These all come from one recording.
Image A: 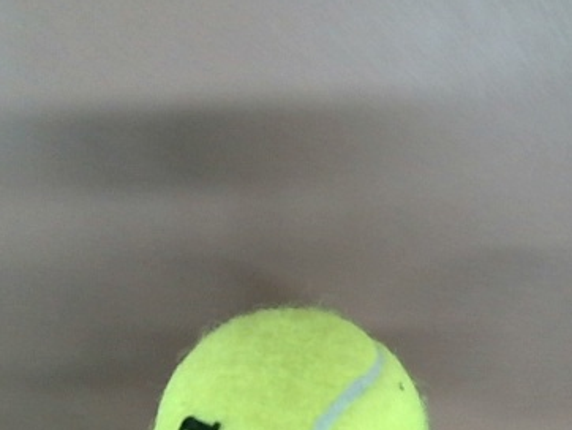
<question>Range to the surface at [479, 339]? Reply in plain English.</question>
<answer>225 mm from the camera.</answer>
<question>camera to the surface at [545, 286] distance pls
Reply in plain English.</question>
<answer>About 218 mm.</answer>
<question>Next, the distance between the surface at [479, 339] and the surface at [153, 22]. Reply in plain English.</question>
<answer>My estimate is 163 mm.</answer>
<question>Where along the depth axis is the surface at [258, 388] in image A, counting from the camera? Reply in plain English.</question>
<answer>Looks like 121 mm.</answer>
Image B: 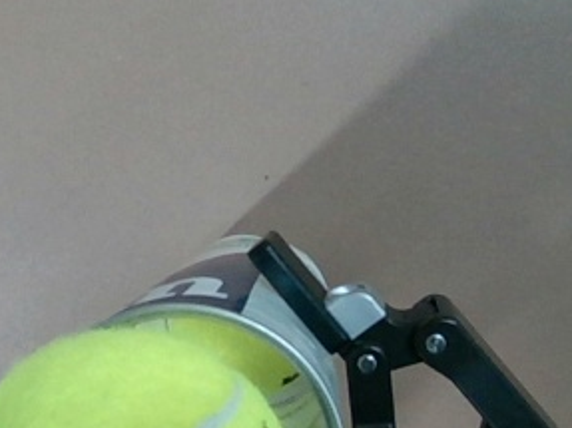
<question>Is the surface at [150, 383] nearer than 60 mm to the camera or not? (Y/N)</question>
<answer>N</answer>
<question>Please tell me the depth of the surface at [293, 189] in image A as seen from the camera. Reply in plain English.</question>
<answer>I'd say 221 mm.</answer>
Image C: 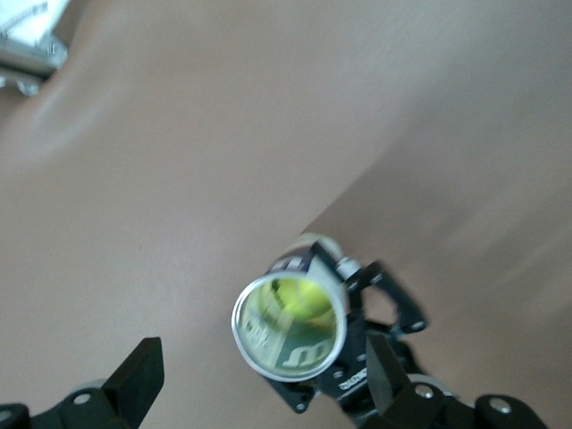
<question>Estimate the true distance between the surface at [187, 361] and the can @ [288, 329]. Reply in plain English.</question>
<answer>Roughly 261 mm.</answer>
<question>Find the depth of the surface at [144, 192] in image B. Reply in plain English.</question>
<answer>Estimated at 374 mm.</answer>
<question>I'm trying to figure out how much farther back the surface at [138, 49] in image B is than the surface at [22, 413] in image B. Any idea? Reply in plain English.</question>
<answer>Roughly 242 mm.</answer>
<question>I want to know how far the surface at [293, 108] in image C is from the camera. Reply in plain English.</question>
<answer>Depth: 407 mm.</answer>
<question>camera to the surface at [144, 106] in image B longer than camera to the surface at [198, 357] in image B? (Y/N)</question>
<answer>Y</answer>
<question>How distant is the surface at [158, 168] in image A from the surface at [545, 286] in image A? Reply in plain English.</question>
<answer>roughly 148 mm</answer>
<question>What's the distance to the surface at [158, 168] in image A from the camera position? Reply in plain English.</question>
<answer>The camera is 225 mm from the surface at [158, 168] in image A.</answer>
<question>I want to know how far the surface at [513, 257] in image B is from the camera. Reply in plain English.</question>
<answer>It's 377 mm away.</answer>
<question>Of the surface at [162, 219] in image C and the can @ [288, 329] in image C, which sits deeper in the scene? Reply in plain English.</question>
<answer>My answer is the surface at [162, 219] in image C.</answer>
